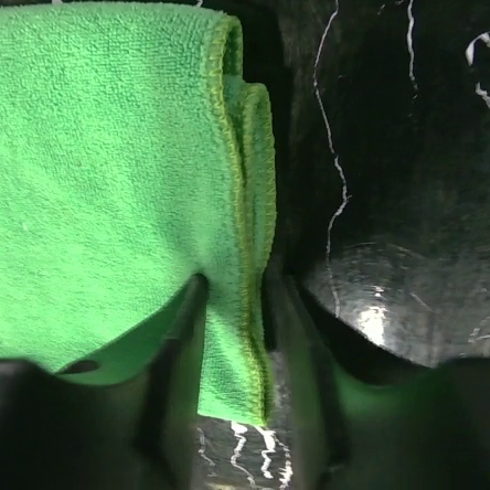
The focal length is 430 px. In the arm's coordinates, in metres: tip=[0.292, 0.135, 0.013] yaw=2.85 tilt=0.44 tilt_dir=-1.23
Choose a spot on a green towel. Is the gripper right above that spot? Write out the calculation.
Green towel: pixel (83, 147)
Where the gripper would land: (243, 286)
Gap right in the image ~ -0.043 m
Gap up in the image ~ 0.051 m
Image right, in the arm's axes = (cos(yaw), sin(yaw)) = (cos(2.85), sin(2.85)) = (-0.958, 0.287)
Image up, in the arm's axes = (-sin(yaw), cos(yaw)) = (-0.287, -0.958)
Move = gap right * image right + gap up * image up = -0.043 * (-0.958, 0.287) + 0.051 * (-0.287, -0.958) = (0.027, -0.061) m
New position = tip + move = (0.292, 0.135) + (0.027, -0.061) = (0.319, 0.074) m
Distance to move = sqrt(0.027**2 + (-0.061)**2) = 0.067 m
Lined up (within 0.02 m)? 0.067 >= 0.02, so no
